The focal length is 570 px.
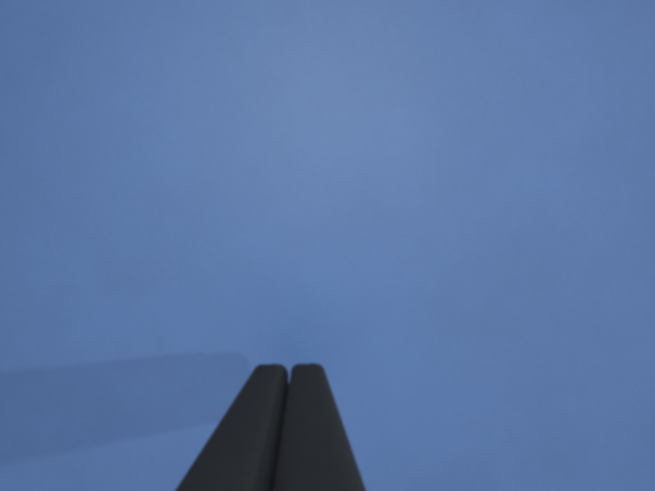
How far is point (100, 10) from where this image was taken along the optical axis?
0.108m

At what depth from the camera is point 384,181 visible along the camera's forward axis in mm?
118

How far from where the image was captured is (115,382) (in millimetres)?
131

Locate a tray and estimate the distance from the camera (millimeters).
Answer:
(350, 220), 121 millimeters

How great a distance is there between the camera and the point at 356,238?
0.122 m

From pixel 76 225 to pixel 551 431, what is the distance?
11.8 centimetres

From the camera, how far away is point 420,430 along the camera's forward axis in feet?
0.445

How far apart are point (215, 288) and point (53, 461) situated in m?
0.060

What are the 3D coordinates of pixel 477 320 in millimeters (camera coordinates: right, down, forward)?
(34, 17, 128)

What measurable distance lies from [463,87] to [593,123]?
1.10 inches

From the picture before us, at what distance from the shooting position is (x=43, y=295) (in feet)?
0.409

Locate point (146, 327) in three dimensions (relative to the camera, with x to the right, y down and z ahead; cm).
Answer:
(-4.0, 1.8, 12.7)

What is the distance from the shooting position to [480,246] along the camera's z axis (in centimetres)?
12.2

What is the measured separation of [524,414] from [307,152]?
0.264 feet

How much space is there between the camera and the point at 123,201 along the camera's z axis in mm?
119
